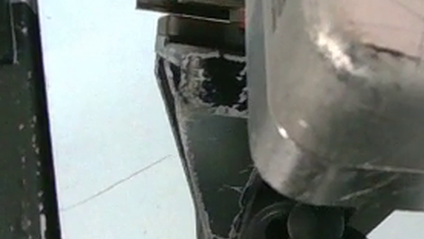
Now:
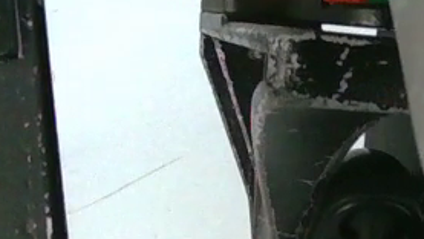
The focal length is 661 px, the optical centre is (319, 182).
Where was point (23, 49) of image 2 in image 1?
[18, 55]
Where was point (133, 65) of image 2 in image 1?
[123, 68]
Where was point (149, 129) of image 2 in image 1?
[138, 129]
